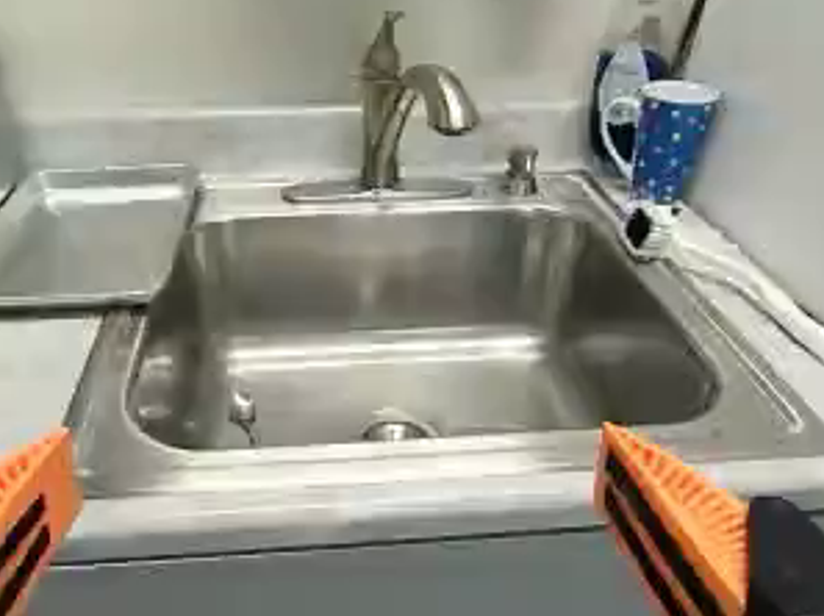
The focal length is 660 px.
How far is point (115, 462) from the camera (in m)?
0.527
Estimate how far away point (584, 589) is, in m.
0.550
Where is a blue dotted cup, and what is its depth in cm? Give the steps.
Position in the image: (672, 112)
Opposite edges: (629, 193), (671, 82)
Size in the image = sqrt((671 - 629)^2 + (193 - 82)^2) = 119 px
Actual size: about 14.7 cm
Depth = focal length * actual size / size in the image = 660 * 14.7 / 119 = 81.5 cm
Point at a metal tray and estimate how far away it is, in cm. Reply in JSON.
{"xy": [87, 237], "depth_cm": 80.9}
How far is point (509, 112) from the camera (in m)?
0.950
